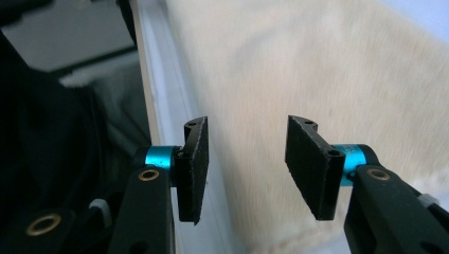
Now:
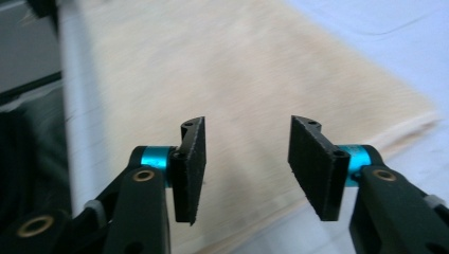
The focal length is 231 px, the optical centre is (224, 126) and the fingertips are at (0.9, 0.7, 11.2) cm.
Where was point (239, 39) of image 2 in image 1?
[328, 34]
